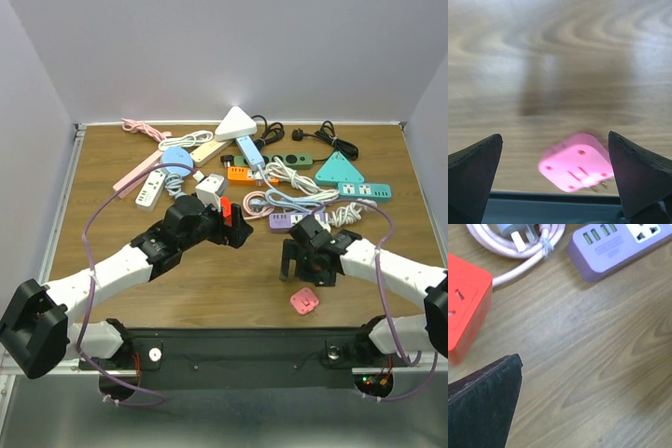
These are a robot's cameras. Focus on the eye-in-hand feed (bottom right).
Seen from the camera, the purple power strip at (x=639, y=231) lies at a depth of 325 mm.
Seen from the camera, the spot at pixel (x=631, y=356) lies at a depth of 330 mm.
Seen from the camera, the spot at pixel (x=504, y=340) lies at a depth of 306 mm.
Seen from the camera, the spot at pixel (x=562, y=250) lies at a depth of 338 mm.
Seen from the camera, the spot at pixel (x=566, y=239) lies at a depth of 342 mm.
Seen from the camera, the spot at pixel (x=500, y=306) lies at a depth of 312 mm.
